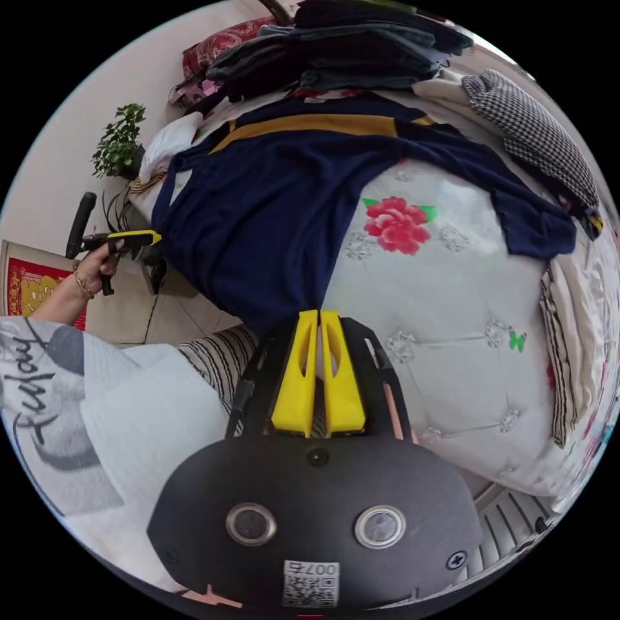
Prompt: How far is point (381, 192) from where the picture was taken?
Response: About 20.4 cm

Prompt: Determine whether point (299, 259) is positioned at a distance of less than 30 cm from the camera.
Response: Yes

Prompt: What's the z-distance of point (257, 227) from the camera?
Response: About 23.8 cm

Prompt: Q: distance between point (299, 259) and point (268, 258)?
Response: About 4.1 cm

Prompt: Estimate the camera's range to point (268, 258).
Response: About 22.5 cm

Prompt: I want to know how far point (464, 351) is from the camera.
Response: About 15.9 cm

